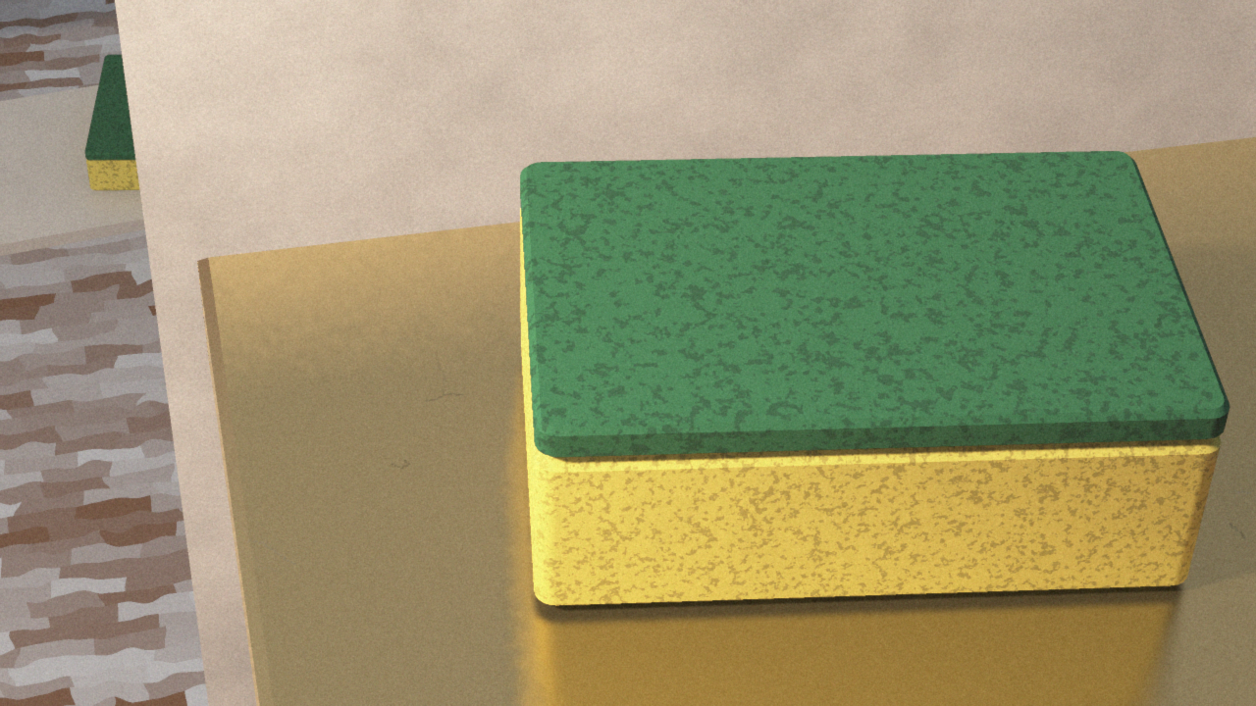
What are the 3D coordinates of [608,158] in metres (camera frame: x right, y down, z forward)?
(-0.005, -0.052, 0.643)

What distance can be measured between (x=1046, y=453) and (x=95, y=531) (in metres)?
0.978

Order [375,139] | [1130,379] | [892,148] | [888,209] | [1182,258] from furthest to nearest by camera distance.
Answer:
[892,148], [375,139], [1182,258], [888,209], [1130,379]

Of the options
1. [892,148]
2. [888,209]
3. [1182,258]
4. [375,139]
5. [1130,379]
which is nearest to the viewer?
[1130,379]

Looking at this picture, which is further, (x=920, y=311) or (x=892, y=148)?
(x=892, y=148)

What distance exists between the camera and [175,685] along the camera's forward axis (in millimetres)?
1183

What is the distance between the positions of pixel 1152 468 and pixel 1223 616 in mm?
31

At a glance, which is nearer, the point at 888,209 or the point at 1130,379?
the point at 1130,379

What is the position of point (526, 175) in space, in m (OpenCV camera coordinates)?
(-0.016, -0.029, 0.386)

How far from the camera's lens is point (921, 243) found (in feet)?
1.228

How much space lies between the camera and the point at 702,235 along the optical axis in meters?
0.375

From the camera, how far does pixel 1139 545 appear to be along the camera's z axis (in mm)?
362

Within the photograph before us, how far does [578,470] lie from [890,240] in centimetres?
6.6

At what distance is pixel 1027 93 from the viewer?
66.1 centimetres

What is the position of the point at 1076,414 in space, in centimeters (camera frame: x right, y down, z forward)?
(6.5, 0.9, 34.5)

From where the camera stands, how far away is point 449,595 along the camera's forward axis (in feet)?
1.201

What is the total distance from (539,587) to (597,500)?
21 mm

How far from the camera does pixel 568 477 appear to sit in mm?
345

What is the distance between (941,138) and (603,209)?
0.301 meters

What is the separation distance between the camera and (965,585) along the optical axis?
36.6cm

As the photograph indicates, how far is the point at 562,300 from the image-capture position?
0.361m

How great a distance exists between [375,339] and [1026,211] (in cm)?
11.3
